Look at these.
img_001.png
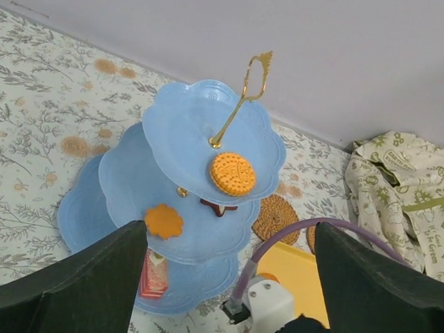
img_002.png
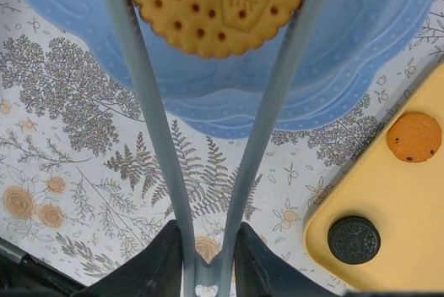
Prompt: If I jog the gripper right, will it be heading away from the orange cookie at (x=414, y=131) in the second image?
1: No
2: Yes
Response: 1

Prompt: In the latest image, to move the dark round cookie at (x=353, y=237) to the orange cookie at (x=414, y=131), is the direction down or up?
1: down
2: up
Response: 2

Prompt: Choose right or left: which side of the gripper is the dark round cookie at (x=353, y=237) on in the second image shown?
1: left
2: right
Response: 2

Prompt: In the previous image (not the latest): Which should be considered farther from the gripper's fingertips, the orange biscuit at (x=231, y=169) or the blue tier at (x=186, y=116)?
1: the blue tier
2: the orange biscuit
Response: 1

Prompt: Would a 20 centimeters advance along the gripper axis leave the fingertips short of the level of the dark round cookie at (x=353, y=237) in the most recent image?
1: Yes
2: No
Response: 2

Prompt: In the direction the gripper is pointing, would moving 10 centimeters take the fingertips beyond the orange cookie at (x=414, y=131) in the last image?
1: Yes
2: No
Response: 2

